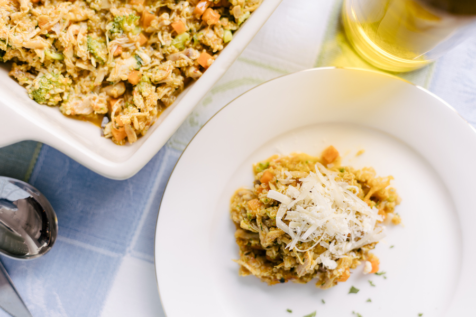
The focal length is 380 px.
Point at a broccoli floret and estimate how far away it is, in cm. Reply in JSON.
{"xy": [48, 89], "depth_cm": 25.2}
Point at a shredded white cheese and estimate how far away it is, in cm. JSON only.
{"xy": [326, 215], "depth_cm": 25.6}
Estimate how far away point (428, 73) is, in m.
0.314
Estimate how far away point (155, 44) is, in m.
0.264
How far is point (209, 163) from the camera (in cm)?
29.4
